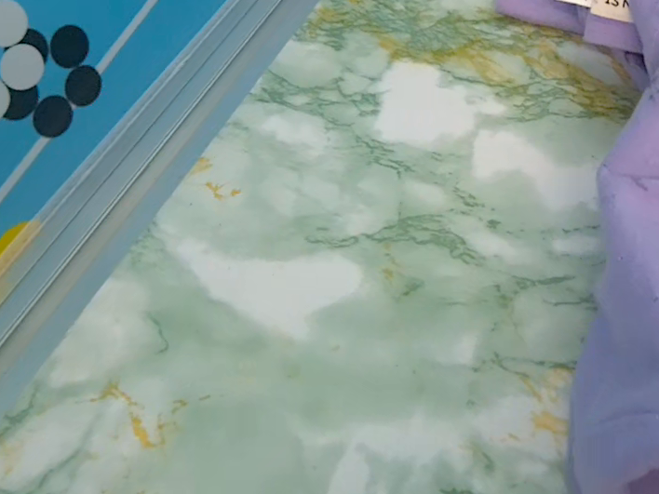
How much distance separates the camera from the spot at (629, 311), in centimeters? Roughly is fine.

15 cm.

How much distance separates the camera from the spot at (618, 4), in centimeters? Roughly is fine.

21 cm.

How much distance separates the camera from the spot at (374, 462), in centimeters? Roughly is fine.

20 cm.

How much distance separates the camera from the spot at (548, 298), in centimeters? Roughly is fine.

21 cm.

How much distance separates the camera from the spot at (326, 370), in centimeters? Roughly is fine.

22 cm.

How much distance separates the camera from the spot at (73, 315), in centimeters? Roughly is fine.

27 cm.

